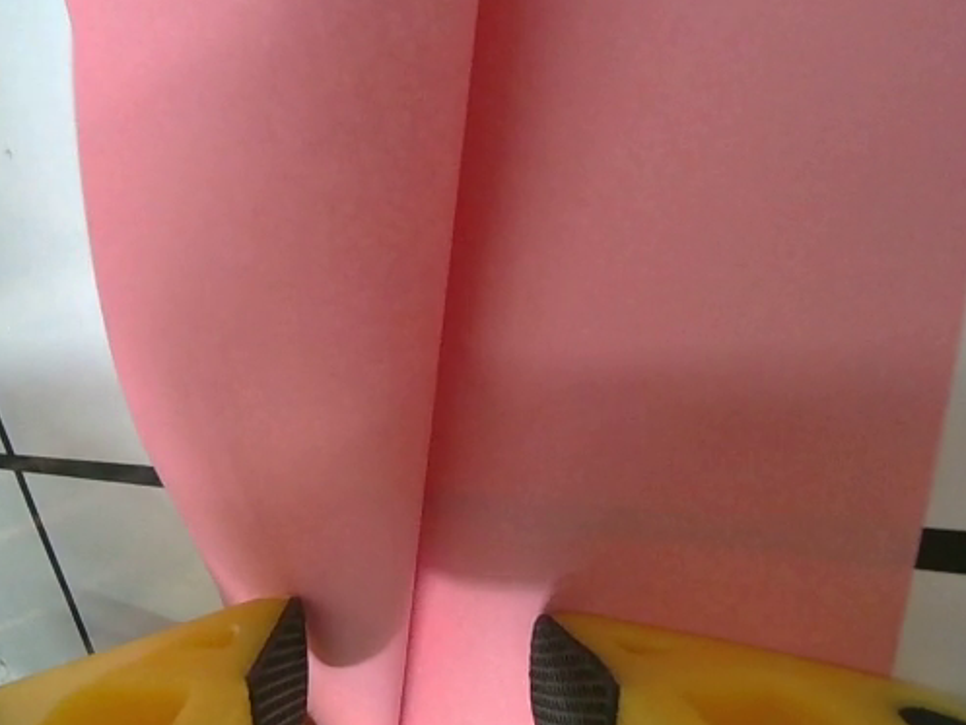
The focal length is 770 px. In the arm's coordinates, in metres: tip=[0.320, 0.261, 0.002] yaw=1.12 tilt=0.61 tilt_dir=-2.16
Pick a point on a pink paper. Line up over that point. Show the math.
Pink paper: pixel (739, 98)
Where the gripper would land: (438, 633)
Error right in the picture ~ 0.029 m
Error up in the picture ~ 0.063 m
Picture right, in the arm's axes = (cos(yaw), sin(yaw)) = (cos(1.12), sin(1.12)) = (0.436, 0.900)
Picture up, in the arm's axes = (-sin(yaw), cos(yaw)) = (-0.900, 0.436)
Move = error right * picture right + error up * picture up = 0.029 * (0.436, 0.900) + 0.063 * (-0.900, 0.436) = (-0.044, 0.054) m
Goal = tip + move = (0.320, 0.261) + (-0.044, 0.054) = (0.276, 0.315) m
Distance to move = sqrt((-0.044)**2 + 0.054**2) = 0.070 m
Lined up already (within 0.02 m)? 0.070 >= 0.02, so no
